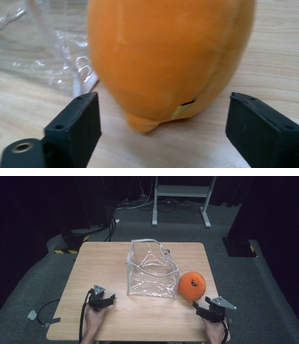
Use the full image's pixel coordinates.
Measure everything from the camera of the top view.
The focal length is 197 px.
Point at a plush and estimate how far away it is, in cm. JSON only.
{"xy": [169, 53], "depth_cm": 9.4}
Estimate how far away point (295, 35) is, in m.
0.218
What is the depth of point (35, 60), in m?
0.251
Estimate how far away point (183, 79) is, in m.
0.100
